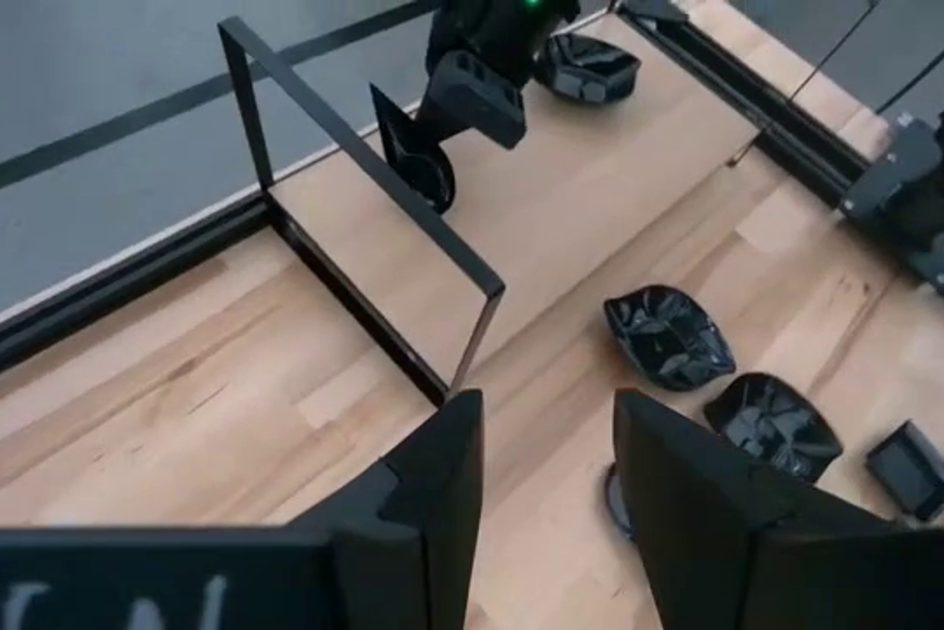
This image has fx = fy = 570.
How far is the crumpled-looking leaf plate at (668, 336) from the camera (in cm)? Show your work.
Real size ~ 8.7 cm
Edge pixels: (644, 287), (695, 389)
Apparent size = sqrt((695 - 644)**2 + (389 - 287)**2) = 114 px
Distance = focal length * real size / apparent size = 570 * 8.7 / 114 = 43.5 cm
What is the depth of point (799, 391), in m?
0.466
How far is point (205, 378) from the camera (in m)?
0.378
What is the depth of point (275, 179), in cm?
40.9
